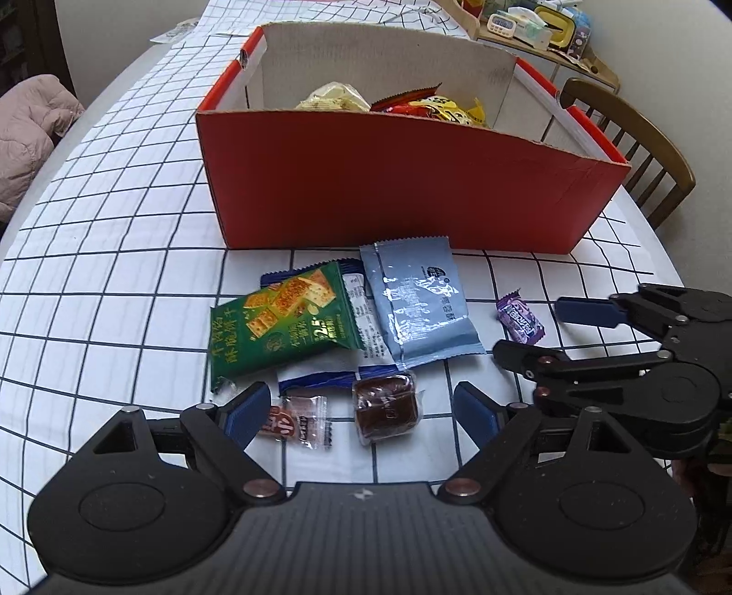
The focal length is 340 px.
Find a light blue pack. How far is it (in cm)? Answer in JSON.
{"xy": [419, 302], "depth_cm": 19.8}
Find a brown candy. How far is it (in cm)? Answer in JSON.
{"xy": [387, 405], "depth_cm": 15.2}
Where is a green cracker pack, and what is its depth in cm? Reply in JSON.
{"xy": [284, 325], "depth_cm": 17.1}
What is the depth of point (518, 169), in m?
0.174
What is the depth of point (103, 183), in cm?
25.4
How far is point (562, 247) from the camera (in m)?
0.253
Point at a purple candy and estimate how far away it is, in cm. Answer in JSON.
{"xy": [522, 318], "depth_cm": 21.2}
